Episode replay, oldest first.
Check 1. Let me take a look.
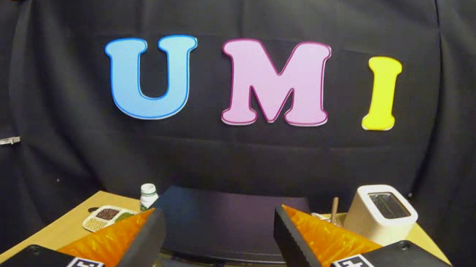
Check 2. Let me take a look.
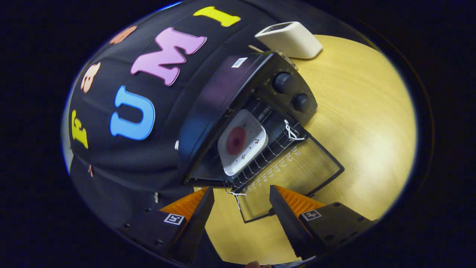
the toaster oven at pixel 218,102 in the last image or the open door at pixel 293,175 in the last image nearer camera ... toaster oven
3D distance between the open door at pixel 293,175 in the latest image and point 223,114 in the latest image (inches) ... 8
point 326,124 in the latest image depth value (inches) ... 9
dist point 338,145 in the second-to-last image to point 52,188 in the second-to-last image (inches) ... 52
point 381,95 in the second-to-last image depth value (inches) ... 31
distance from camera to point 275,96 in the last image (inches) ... 7
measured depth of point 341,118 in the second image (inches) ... 8
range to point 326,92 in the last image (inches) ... 9
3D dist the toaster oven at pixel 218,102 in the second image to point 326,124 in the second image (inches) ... 9
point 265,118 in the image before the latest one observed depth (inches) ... 32
